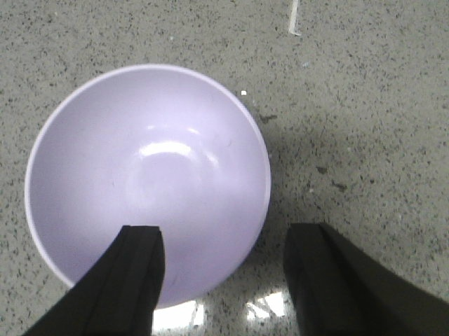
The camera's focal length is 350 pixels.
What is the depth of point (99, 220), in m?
0.22
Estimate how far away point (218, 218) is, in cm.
22.6
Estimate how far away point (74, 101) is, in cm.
20.4
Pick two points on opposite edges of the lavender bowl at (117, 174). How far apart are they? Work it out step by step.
True size ≈ 13.4 cm
Opposite edges: (30, 153), (267, 211)
Size in the image = √((267 − 30)² + (211 − 153)²) = 244 px
